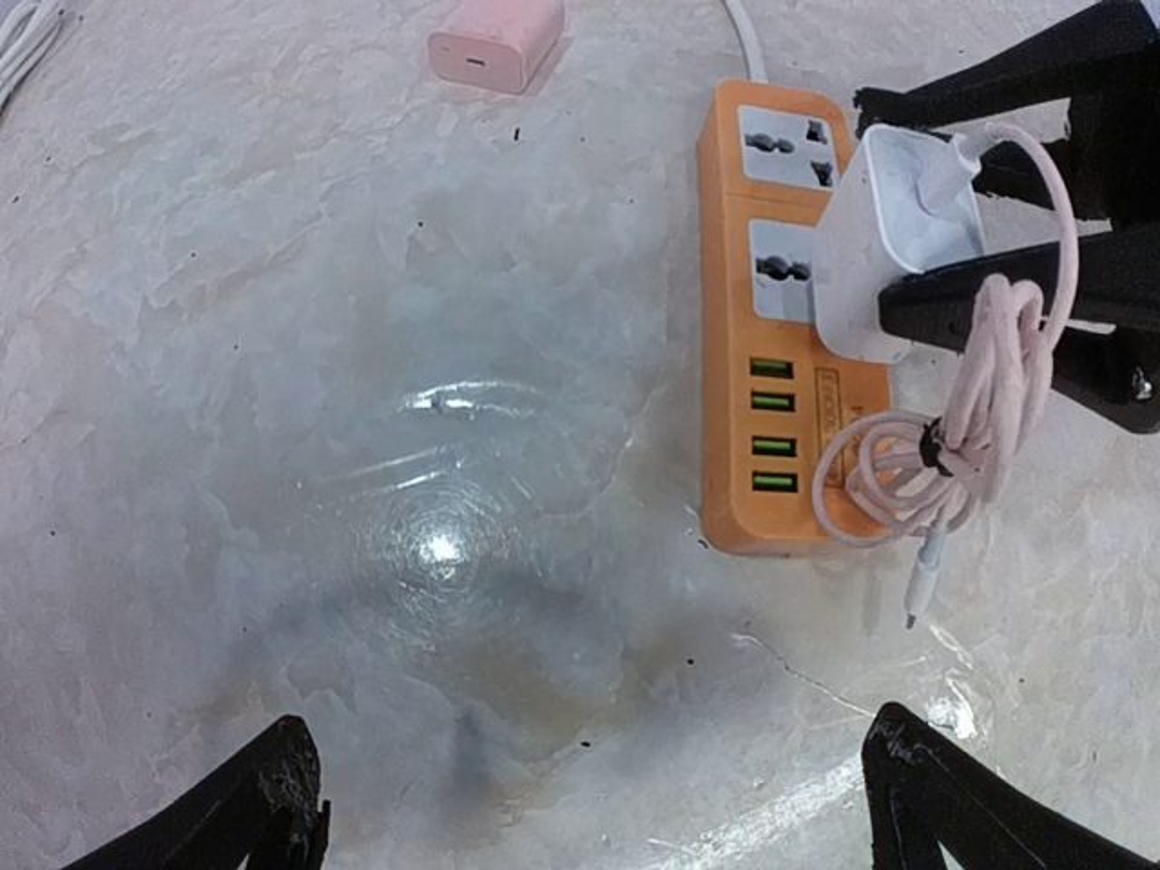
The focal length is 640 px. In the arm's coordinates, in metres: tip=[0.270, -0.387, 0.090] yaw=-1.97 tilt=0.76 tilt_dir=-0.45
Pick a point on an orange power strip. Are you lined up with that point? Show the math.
Orange power strip: pixel (774, 149)
Going straight down, the gripper lands at: (574, 699)
Offset right in the image ≈ 0.068 m
Offset up in the image ≈ 0.166 m
Image right, in the arm's axes = (cos(yaw), sin(yaw)) = (cos(-1.97), sin(-1.97)) = (-0.389, -0.921)
Image up, in the arm's axes = (-sin(yaw), cos(yaw)) = (0.921, -0.389)
Move = offset right * image right + offset up * image up = 0.068 * (-0.389, -0.921) + 0.166 * (0.921, -0.389) = (0.126, -0.127) m
Goal = tip + move = (0.270, -0.387) + (0.126, -0.127) = (0.396, -0.514) m
Length of the move = sqrt(0.126^2 + (-0.127)^2) = 0.179 m
Lined up (within 0.02 m)? 0.179 >= 0.02, so no
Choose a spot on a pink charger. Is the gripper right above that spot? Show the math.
Pink charger: pixel (493, 44)
Going straight down, the gripper lands at: (574, 699)
Offset right in the image ≈ -0.027 m
Offset up in the image ≈ 0.222 m
Image right, in the arm's axes = (cos(yaw), sin(yaw)) = (cos(-1.97), sin(-1.97)) = (-0.389, -0.921)
Image up, in the arm's axes = (-sin(yaw), cos(yaw)) = (0.921, -0.389)
Move = offset right * image right + offset up * image up = -0.027 * (-0.389, -0.921) + 0.222 * (0.921, -0.389) = (0.215, -0.061) m
Goal = tip + move = (0.270, -0.387) + (0.215, -0.061) = (0.485, -0.448) m
Length of the move = sqrt(0.215^2 + (-0.061)^2) = 0.223 m
Lined up (within 0.02 m)? 0.223 >= 0.02, so no
